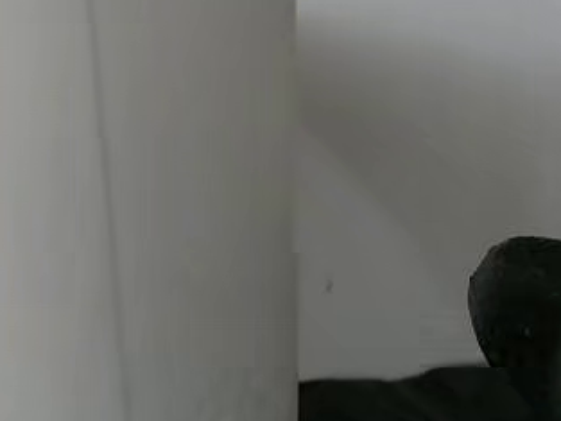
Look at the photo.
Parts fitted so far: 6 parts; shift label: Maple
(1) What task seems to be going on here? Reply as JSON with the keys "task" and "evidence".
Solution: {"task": "unclear", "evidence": "only pale plain surfaces and dark shapes at the lower right are in view"}
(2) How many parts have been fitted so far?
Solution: 6 parts
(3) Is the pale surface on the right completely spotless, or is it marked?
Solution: It is mostly plain but has a small dark mark on it.
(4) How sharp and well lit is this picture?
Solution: Dim, soft and low in detail
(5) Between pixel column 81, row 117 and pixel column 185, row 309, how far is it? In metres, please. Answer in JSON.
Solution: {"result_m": 0.017}
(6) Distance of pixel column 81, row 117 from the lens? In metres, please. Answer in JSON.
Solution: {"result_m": 0.056}
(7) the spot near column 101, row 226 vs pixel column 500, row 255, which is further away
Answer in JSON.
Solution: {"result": "pixel column 500, row 255"}
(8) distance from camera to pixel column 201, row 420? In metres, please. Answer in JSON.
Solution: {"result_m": 0.061}
